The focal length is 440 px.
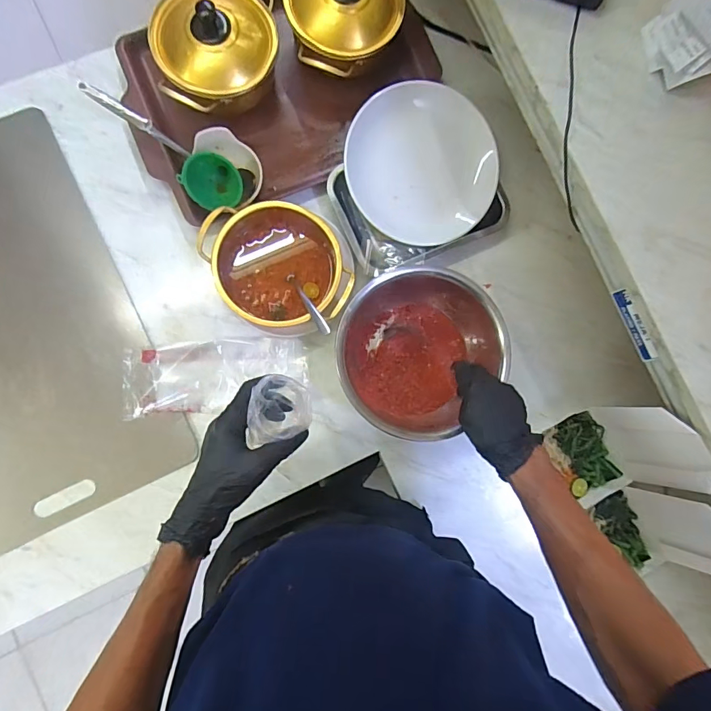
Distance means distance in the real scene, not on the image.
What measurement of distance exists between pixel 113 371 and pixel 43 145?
0.354m

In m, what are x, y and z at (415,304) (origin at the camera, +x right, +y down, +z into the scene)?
(0.095, -0.080, 0.685)

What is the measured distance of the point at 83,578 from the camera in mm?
610

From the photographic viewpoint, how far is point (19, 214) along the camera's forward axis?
0.647 meters

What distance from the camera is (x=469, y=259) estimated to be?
2.322ft

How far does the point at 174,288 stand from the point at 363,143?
359mm

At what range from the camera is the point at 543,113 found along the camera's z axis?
52.3cm

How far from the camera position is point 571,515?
43.1 cm

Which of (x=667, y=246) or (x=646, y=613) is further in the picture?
(x=667, y=246)

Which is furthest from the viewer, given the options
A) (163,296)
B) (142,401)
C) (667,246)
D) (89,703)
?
(163,296)

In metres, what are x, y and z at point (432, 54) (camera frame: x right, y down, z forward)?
(0.123, -0.482, 0.698)

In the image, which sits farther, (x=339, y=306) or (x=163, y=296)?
(x=163, y=296)

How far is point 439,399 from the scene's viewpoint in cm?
66.6

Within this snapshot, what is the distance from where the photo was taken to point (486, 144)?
657 mm

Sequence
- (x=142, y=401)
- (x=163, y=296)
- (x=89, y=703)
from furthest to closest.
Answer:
1. (x=163, y=296)
2. (x=142, y=401)
3. (x=89, y=703)

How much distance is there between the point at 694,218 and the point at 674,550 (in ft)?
1.475

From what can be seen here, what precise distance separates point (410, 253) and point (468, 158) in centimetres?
16.6

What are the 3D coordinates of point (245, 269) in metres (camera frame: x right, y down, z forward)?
(-0.163, -0.128, 0.647)

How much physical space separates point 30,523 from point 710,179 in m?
0.993

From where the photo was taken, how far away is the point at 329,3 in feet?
2.057

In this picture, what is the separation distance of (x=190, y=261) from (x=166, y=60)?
27.8 centimetres

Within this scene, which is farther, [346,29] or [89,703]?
[346,29]

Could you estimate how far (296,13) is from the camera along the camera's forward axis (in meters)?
0.632
